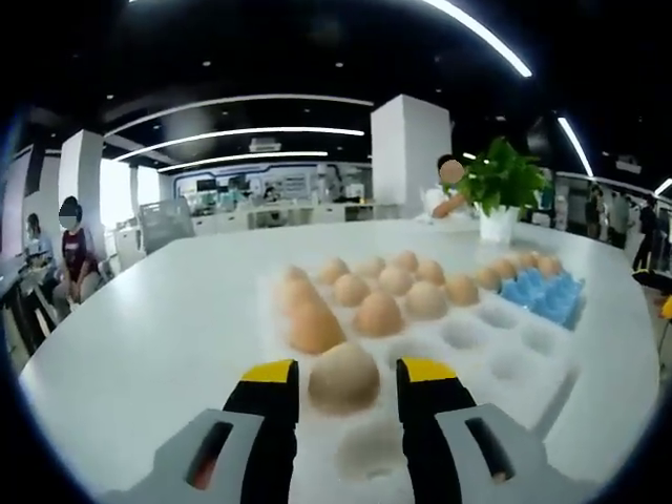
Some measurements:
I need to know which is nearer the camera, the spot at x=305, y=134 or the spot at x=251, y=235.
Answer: the spot at x=251, y=235
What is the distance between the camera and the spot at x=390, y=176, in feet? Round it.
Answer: 11 feet
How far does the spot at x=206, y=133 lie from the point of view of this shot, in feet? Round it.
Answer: 12 feet
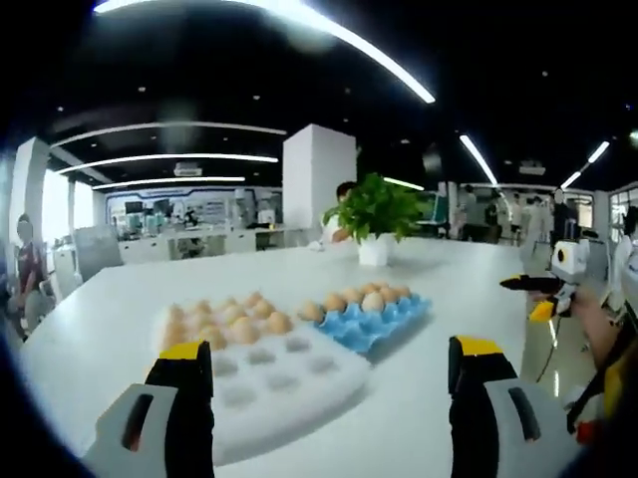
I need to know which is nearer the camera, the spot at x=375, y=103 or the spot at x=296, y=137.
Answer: the spot at x=375, y=103
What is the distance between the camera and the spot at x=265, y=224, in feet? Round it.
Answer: 11 feet
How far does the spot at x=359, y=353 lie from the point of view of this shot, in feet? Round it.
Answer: 1 foot
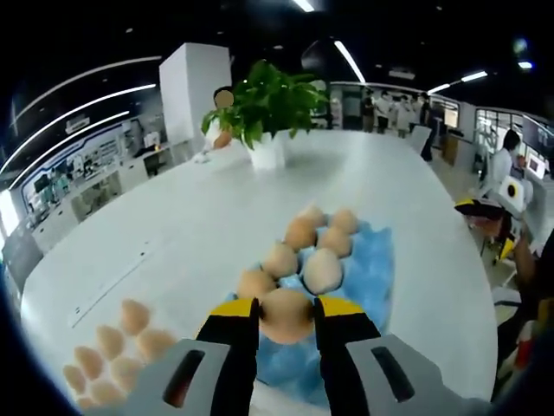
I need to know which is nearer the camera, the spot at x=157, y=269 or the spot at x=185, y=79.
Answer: the spot at x=157, y=269
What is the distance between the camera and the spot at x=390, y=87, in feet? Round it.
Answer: 13 feet
